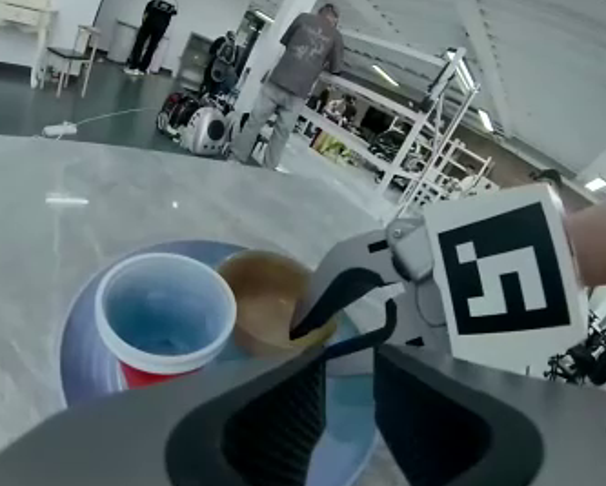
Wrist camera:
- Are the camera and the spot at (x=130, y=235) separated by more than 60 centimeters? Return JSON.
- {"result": false}
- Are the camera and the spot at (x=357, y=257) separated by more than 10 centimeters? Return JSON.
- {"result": true}
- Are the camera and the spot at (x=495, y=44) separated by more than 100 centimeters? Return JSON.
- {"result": true}
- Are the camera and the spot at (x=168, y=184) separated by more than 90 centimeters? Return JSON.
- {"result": false}
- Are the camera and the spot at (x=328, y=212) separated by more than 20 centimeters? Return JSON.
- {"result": true}
